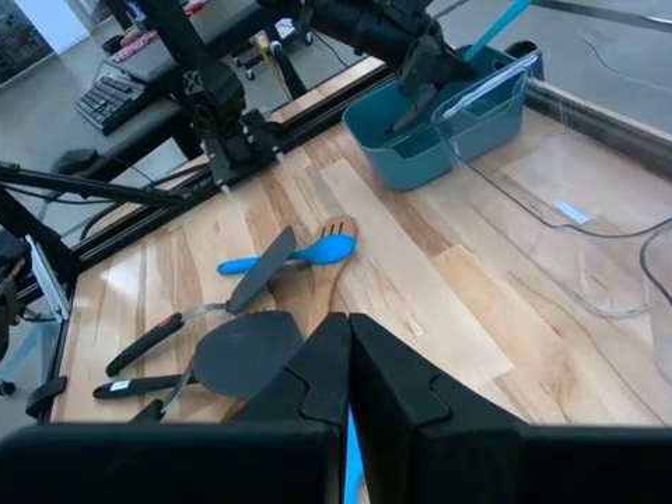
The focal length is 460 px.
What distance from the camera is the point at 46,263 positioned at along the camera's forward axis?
28.13 inches

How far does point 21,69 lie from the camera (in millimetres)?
4967

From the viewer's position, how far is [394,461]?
2.66 inches

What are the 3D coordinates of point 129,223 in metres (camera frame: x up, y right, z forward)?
(0.052, -0.376, 0.803)

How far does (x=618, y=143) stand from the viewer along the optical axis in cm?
49.1

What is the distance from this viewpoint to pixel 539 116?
579 mm

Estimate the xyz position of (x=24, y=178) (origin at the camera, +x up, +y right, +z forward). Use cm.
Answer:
(11.1, -47.2, 65.5)

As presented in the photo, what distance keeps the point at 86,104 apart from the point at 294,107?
730mm

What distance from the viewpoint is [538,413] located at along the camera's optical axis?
0.346m

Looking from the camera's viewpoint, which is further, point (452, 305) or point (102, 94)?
point (102, 94)

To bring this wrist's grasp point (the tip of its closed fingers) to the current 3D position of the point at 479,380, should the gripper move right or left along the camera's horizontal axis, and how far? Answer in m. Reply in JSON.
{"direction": "right", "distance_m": 0.114}

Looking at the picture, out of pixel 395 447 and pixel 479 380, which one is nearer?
pixel 395 447

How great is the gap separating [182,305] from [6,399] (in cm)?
207.9

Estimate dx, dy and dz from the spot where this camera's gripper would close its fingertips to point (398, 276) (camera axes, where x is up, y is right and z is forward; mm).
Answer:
(-7, 62, 381)

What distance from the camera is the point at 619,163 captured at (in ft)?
1.574

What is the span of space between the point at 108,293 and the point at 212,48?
644 mm

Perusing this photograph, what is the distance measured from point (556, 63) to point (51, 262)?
231.6 centimetres

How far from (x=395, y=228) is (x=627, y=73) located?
6.420 ft

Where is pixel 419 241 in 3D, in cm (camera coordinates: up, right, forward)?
(1.2, 9.2, 51.3)

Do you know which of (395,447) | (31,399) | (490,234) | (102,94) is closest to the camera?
(395,447)

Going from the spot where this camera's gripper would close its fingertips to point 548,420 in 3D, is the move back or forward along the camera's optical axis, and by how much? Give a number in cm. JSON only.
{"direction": "forward", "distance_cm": 23.1}

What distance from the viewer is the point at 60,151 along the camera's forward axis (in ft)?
3.508

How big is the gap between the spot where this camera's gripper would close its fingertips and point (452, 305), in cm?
34.9

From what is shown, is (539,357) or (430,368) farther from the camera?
(539,357)

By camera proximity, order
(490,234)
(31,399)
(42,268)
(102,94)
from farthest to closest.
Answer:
(102,94) > (42,268) > (31,399) > (490,234)

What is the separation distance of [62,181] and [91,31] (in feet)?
18.988

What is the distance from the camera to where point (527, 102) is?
59.9 cm
